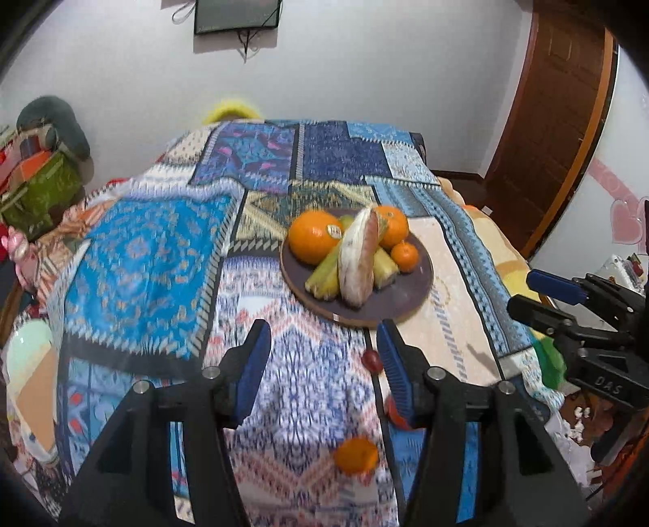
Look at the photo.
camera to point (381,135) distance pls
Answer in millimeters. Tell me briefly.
The distance between the lens and point (381,135) is 586 millimeters.

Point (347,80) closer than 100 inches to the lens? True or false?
true

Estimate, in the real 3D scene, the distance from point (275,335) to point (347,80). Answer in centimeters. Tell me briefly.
In the real scene, point (275,335) and point (347,80) are separated by 138.3 centimeters, point to point.

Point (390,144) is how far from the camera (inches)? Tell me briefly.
Point (390,144) appears at a camera distance of 22.5 inches.

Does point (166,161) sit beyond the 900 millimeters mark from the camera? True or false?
false

